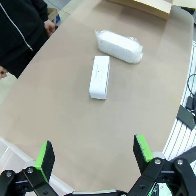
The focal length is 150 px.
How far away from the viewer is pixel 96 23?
616 mm

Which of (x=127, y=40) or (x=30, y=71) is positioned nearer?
(x=127, y=40)

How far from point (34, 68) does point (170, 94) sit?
1.725 feet

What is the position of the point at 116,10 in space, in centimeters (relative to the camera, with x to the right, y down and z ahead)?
(10.0, -43.1, 64.3)

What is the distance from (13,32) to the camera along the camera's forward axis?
524 millimetres

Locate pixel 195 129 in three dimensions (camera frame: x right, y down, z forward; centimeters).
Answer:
(45.6, 14.2, 57.4)

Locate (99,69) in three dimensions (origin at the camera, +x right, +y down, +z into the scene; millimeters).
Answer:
(4, -87, 450)

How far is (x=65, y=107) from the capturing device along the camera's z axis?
0.49 meters

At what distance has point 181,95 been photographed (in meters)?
0.48

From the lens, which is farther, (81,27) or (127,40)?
(81,27)

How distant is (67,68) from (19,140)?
0.32 meters

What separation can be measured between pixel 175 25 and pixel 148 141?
1.860ft

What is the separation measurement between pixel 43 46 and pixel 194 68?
30.62 inches

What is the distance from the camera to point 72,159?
1.402 ft

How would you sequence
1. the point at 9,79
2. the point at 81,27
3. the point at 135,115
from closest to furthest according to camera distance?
the point at 135,115 < the point at 81,27 < the point at 9,79

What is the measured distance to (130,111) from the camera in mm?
473

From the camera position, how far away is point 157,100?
0.48m

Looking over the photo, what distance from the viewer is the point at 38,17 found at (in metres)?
0.61

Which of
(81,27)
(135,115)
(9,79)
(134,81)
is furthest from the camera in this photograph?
(9,79)

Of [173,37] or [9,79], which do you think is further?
[9,79]

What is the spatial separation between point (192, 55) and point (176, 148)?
0.53 m

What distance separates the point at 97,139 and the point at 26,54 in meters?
0.54

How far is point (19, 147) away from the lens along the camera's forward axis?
0.44 metres
